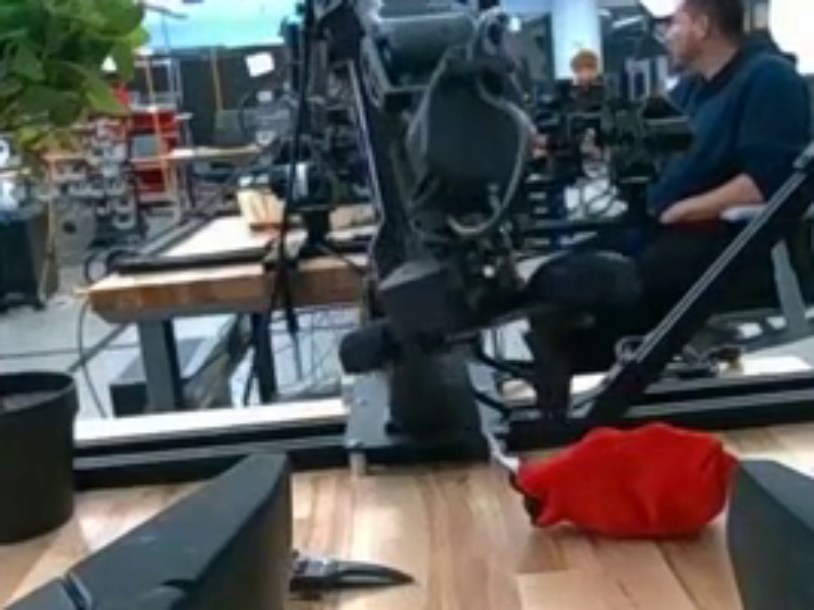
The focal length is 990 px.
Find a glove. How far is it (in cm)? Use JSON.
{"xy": [632, 483], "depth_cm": 60.5}
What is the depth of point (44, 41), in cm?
60.3
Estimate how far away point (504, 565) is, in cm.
60.0
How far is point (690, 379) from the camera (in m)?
0.847
